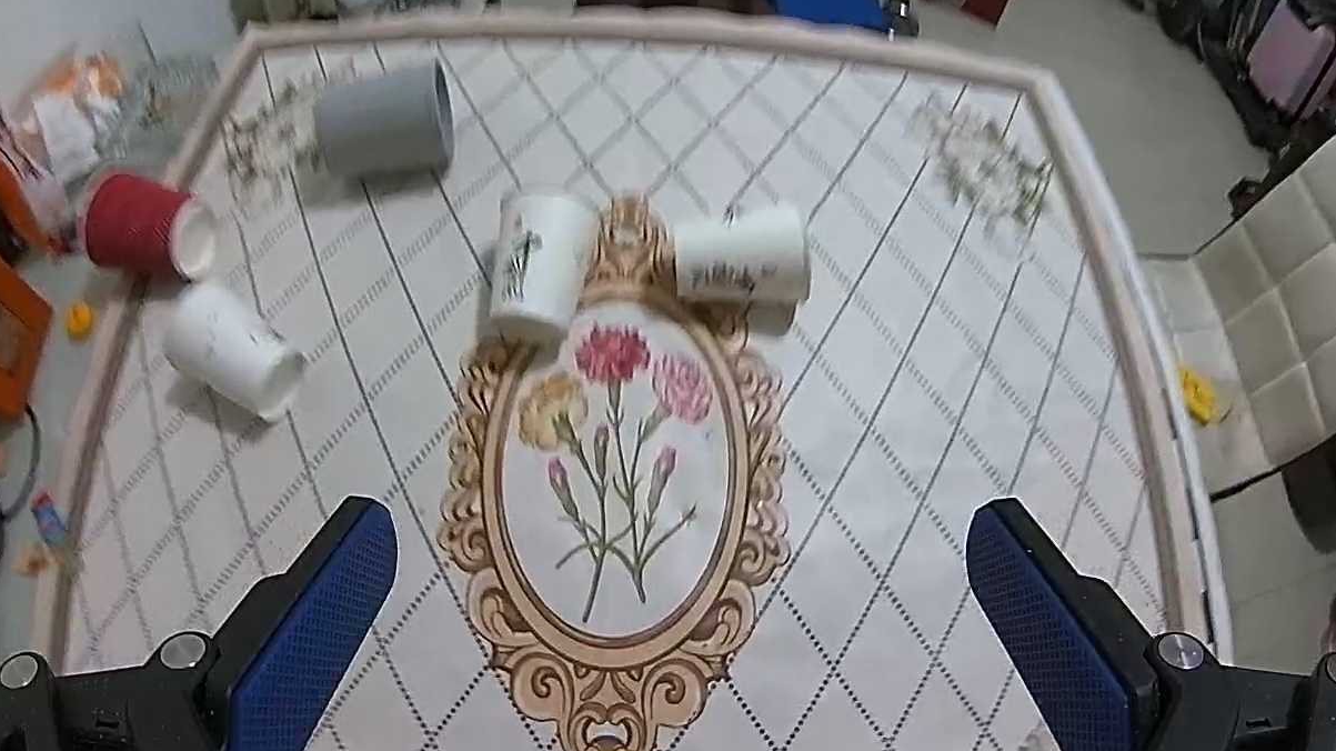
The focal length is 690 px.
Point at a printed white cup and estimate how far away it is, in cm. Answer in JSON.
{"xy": [540, 270], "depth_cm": 42.7}
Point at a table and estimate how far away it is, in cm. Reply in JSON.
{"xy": [910, 442], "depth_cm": 45.0}
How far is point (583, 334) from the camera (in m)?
0.47
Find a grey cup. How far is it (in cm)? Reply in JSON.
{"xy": [384, 118], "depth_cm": 47.1}
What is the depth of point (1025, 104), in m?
0.65
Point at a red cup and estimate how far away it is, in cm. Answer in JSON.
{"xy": [138, 226], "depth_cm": 41.0}
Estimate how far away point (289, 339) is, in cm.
44.8
